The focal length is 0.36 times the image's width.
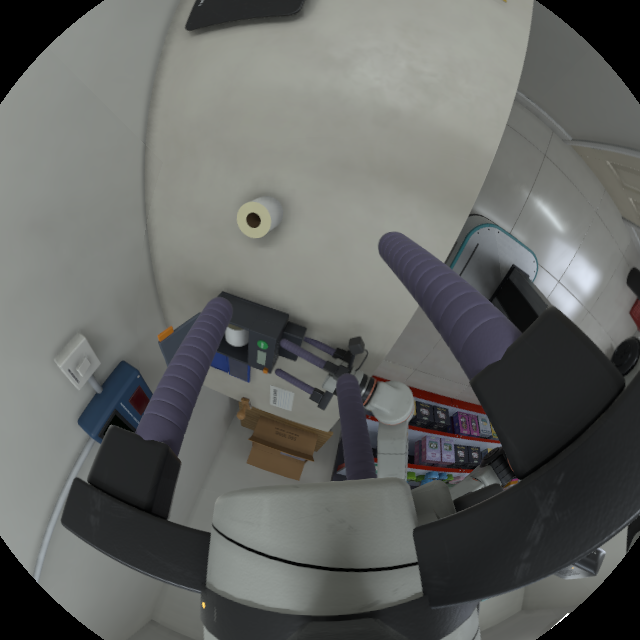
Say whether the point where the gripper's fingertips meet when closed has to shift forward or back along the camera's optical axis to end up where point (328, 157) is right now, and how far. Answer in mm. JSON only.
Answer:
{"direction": "forward", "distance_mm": 138}

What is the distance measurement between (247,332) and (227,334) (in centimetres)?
4.4

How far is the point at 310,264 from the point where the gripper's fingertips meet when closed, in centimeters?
27.4

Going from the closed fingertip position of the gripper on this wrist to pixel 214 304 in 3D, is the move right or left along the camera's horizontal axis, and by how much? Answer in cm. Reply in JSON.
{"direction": "left", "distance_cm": 5.6}

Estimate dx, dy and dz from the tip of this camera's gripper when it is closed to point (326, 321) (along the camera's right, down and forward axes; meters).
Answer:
(0.014, 0.006, 0.329)

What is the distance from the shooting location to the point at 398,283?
1.254 ft

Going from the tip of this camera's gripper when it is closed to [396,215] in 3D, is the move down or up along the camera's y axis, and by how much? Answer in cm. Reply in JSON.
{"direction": "up", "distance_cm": 15.4}

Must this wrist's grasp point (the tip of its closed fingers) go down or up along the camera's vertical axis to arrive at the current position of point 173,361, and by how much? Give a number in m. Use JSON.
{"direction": "down", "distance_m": 0.019}

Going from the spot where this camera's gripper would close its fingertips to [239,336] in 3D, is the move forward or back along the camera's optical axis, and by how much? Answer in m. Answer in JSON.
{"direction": "forward", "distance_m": 0.321}

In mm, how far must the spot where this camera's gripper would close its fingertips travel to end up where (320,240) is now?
258

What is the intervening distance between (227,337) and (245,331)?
4.8 centimetres

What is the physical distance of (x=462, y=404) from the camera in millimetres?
1866

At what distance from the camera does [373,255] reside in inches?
14.25

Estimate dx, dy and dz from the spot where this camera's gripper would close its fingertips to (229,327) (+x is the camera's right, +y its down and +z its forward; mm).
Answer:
(-183, 18, 308)

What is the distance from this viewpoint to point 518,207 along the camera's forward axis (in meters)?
0.84

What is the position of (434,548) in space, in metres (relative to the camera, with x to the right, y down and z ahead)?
(0.018, 0.036, 0.021)

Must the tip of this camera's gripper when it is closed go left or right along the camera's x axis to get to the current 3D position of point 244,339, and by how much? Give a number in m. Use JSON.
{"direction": "left", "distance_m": 0.160}

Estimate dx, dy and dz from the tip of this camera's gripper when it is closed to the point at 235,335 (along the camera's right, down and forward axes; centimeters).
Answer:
(-17.4, 3.5, 31.7)

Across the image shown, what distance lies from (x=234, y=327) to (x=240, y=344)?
0.05m

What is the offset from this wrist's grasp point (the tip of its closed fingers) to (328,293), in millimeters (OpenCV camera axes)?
(16, -46, 286)
